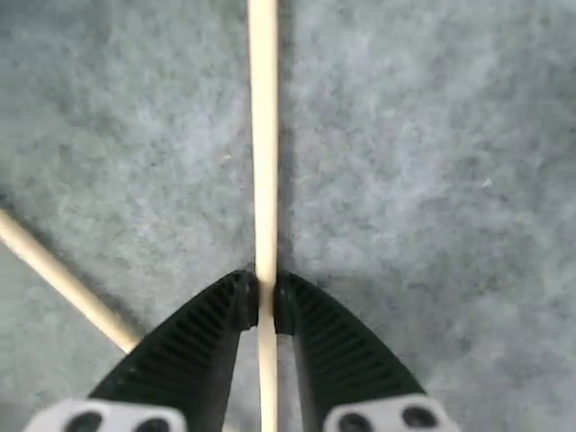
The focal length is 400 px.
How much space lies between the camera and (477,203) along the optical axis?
0.358 feet

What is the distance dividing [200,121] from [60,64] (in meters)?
0.035

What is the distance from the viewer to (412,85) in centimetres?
9.5

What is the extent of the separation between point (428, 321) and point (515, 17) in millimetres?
87

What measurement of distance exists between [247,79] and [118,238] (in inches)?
2.42

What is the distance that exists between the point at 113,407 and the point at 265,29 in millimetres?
80

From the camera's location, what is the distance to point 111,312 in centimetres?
13.5

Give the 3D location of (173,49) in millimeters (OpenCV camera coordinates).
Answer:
(-29, -39, 94)

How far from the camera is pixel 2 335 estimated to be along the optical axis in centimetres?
14.4

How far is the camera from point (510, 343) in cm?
13.2

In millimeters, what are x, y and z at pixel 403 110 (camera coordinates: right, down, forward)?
(26, -26, 98)

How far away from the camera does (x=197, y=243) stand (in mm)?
120

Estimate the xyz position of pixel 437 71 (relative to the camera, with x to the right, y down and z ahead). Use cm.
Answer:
(3.2, -3.3, 9.4)

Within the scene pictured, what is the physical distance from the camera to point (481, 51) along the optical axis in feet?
0.299

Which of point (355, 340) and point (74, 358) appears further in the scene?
point (74, 358)

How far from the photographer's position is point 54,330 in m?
0.141

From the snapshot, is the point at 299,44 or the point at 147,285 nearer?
the point at 299,44

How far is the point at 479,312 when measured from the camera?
12.7 centimetres

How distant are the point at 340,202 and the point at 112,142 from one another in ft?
0.204

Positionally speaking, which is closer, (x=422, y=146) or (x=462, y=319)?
(x=422, y=146)

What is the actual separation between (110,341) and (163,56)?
3.90 inches
